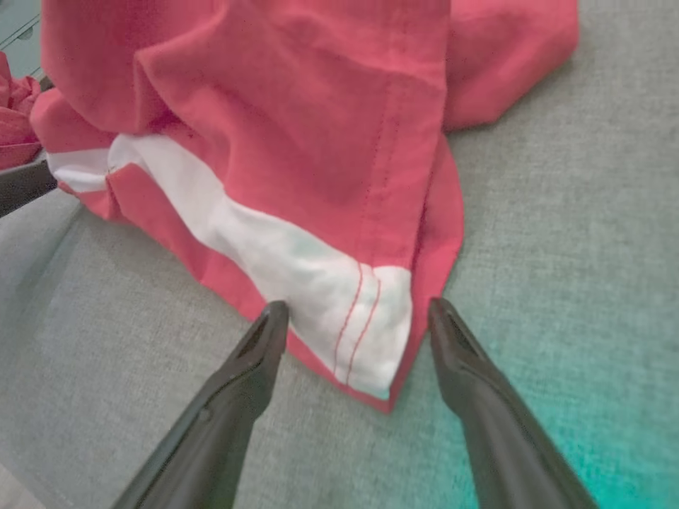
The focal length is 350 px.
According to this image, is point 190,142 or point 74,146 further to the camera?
point 74,146

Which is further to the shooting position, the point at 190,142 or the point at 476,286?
the point at 190,142

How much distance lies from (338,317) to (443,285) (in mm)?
35

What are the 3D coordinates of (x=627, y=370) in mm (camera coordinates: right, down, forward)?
(70, 28, 79)

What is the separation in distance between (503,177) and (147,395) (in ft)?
0.516

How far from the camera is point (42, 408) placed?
0.526 feet

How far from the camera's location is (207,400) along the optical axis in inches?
2.80

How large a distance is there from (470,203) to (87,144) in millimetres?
170

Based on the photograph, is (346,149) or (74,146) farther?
(74,146)

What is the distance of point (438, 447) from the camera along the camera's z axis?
0.286 feet

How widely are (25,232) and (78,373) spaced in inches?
5.84

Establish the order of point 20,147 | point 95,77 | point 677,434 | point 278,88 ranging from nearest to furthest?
1. point 677,434
2. point 278,88
3. point 95,77
4. point 20,147

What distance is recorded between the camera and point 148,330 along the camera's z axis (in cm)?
15.1

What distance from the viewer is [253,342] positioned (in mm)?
91

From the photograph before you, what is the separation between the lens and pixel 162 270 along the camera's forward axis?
16.5cm

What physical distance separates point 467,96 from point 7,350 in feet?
0.873

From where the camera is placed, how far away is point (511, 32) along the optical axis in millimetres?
124

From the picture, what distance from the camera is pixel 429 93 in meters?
0.108

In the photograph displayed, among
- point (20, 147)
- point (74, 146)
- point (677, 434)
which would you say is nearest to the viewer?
point (677, 434)

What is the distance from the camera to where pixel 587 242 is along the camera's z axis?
9.8cm

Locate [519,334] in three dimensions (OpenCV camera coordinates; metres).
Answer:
(0.050, 0.022, 0.093)

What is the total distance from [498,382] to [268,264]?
0.220 ft

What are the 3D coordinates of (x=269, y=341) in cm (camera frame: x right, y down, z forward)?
(-1.8, 2.3, 8.9)
